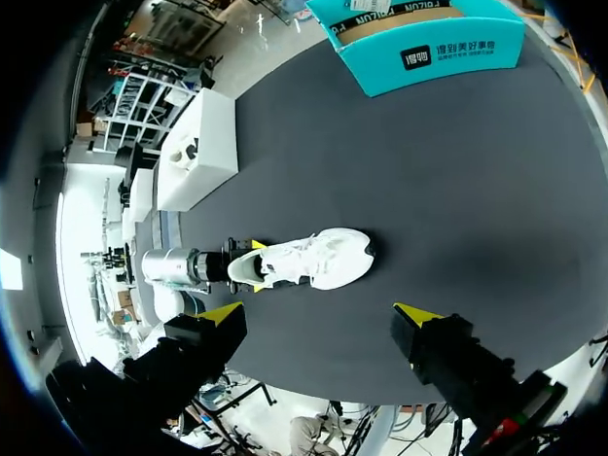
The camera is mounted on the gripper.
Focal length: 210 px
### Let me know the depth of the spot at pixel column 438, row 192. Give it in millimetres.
288 mm.

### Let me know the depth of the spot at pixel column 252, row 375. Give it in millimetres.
569 mm.

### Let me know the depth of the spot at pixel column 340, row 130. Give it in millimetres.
388 mm.

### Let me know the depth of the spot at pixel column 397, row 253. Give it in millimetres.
330 mm.

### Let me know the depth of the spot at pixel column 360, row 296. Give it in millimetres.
366 mm.

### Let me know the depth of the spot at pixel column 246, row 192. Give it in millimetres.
542 mm.

